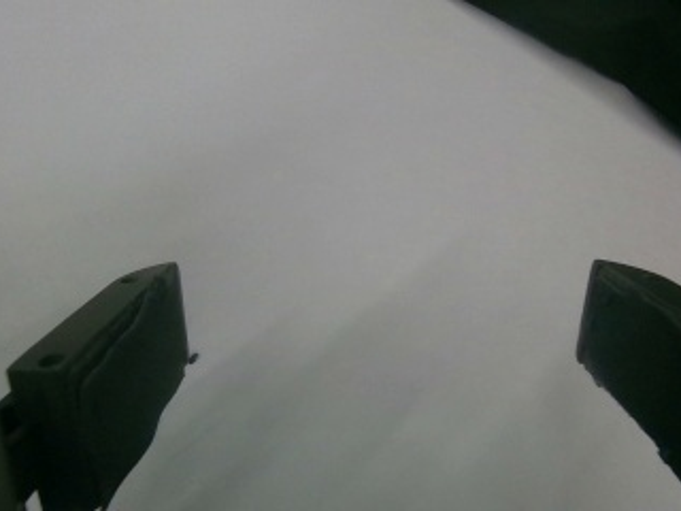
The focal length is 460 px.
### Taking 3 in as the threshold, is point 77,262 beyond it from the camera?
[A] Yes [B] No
A

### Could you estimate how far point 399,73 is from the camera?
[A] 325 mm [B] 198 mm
B

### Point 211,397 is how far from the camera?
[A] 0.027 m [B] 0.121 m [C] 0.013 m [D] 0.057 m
B

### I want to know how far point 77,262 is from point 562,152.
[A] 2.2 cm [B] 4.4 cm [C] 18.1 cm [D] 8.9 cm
C

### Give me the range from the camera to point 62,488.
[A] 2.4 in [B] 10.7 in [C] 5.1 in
A

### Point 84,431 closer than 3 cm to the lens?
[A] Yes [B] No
B

